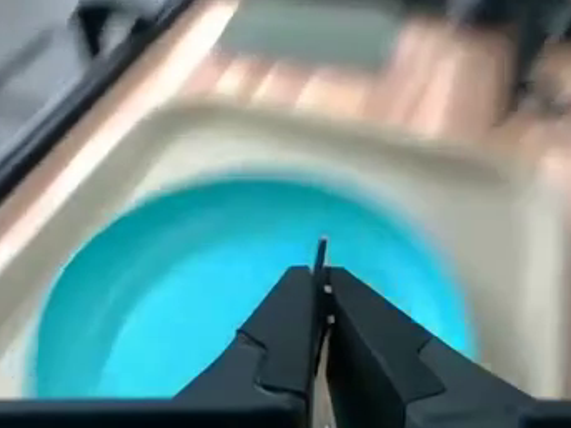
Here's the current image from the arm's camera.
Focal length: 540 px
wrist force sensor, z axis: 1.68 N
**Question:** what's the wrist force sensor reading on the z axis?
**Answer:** the wrist force sensor reads 1.68 N on the z axis.

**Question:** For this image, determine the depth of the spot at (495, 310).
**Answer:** ~0.355 m.

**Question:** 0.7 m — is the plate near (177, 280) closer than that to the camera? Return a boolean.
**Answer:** True

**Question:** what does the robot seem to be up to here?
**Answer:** it seems to be moving its gripper over a blue dish in a tray, maybe to pick something up or put it down.

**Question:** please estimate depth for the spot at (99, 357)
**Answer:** ~0.330 m.

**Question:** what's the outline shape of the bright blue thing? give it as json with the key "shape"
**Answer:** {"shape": "round"}

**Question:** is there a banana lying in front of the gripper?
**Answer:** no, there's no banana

